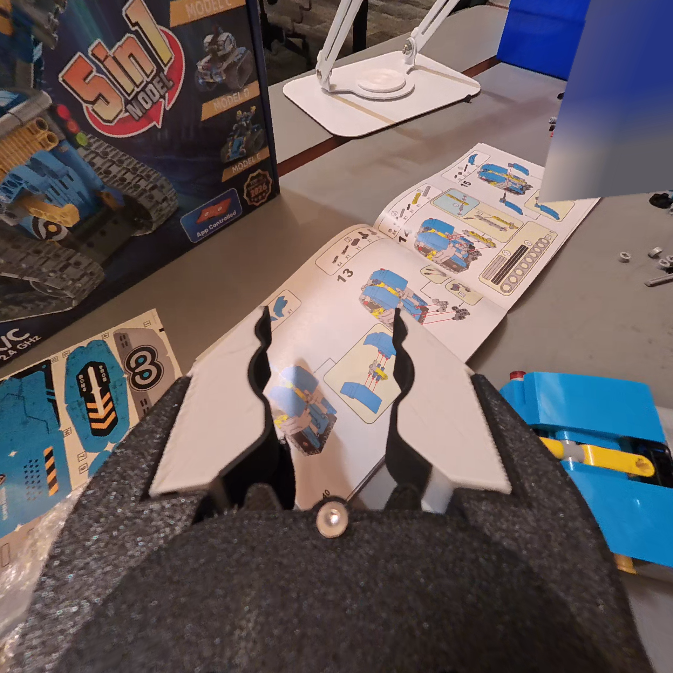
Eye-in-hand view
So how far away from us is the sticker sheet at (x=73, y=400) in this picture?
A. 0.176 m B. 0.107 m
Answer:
A
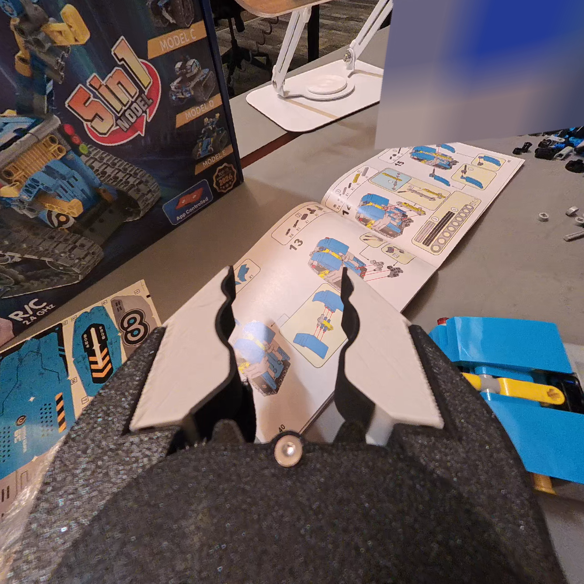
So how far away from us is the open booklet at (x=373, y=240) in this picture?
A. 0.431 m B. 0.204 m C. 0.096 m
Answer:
B
